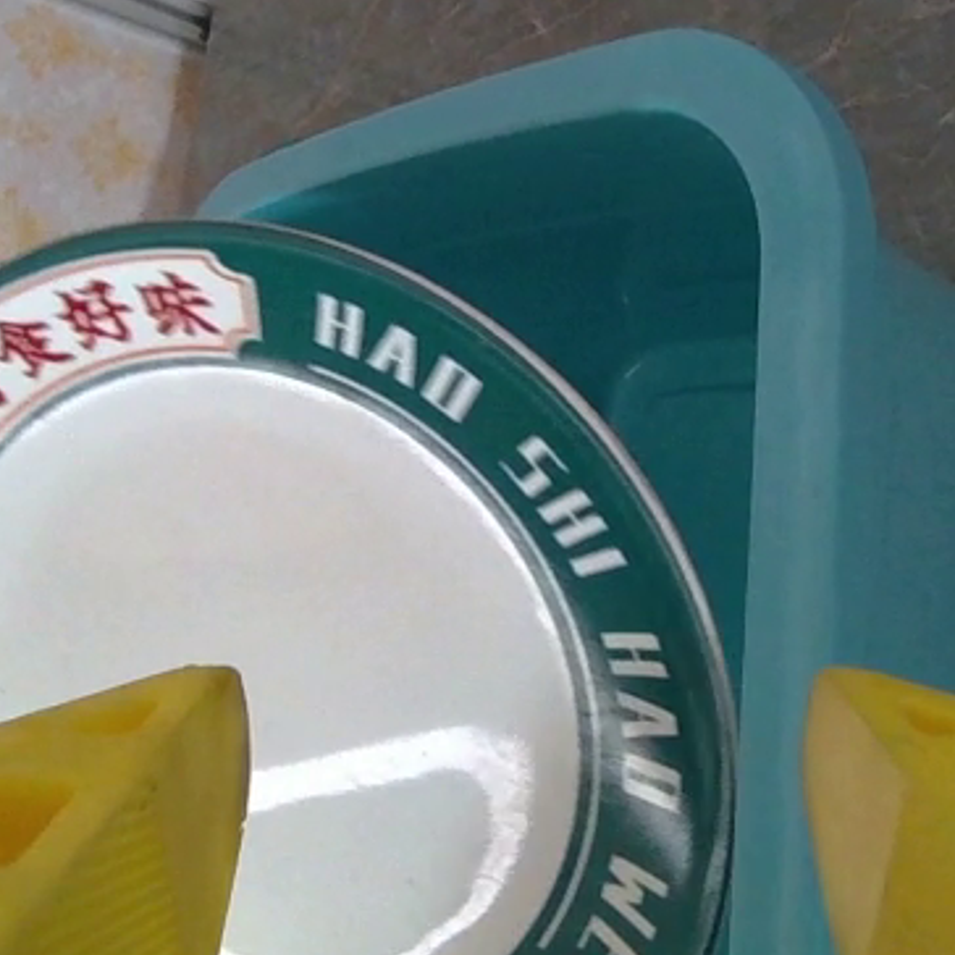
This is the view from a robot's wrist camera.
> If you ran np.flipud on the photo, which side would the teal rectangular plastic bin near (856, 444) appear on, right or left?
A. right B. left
A
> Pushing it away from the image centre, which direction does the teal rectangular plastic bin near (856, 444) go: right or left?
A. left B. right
B
